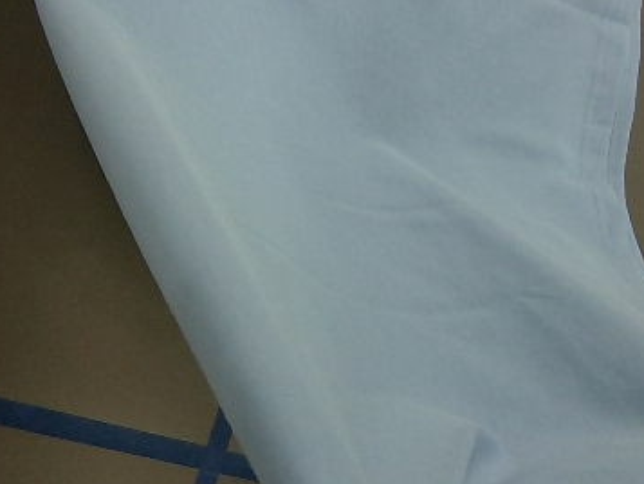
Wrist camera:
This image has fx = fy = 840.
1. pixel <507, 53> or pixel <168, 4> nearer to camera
Pixel <168, 4>, it seems.
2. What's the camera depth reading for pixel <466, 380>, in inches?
Depth: 16.1 inches.
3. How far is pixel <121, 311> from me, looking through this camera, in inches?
Estimated at 13.6 inches.
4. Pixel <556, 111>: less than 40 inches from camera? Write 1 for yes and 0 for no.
1
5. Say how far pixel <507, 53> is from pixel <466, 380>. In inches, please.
Around 6.9 inches, point to point.
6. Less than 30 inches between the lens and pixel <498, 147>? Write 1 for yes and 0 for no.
1
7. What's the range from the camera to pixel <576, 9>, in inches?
I'd estimate 18.7 inches.
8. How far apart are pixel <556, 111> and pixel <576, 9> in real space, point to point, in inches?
roughly 2.4 inches
